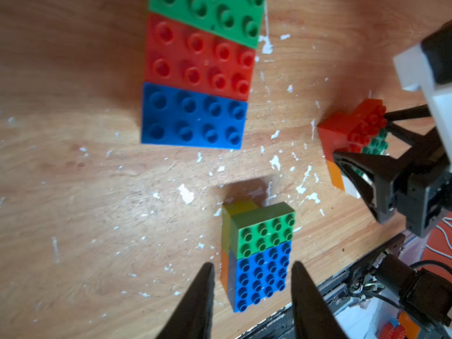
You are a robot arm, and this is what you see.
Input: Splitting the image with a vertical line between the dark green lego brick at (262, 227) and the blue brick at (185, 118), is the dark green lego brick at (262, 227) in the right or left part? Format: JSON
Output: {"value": "right"}
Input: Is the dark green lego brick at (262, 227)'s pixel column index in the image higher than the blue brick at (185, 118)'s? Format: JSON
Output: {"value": "yes"}
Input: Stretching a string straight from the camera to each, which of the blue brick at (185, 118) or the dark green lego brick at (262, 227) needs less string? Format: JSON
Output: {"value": "the blue brick"}
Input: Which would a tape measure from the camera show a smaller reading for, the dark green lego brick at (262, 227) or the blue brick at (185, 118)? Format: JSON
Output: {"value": "the blue brick"}
